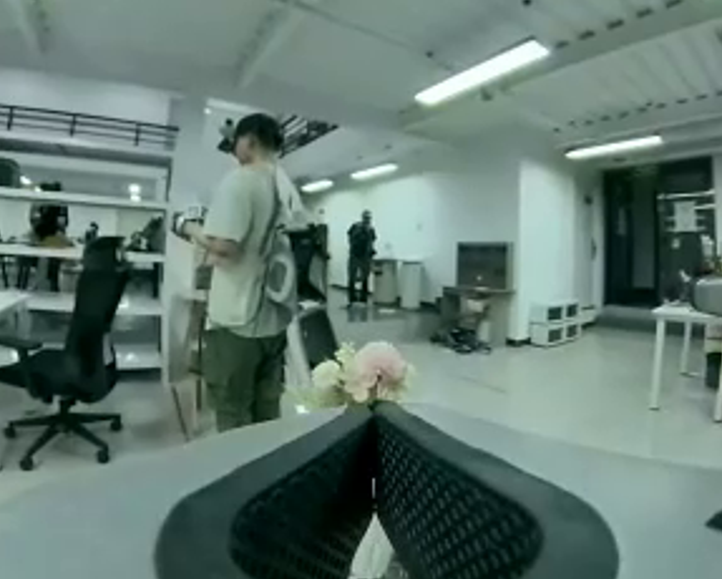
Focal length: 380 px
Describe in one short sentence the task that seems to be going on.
The gripper seems to be picking up or moving pale pink and cream flowers.
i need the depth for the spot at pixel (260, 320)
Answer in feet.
4.7
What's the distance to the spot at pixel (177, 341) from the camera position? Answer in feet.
9.7
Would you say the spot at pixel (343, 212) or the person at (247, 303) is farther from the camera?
spot at pixel (343, 212)
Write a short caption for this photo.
Gripper holding flowers in a workshop
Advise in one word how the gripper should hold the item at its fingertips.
Gently
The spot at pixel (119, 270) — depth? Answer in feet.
5.6
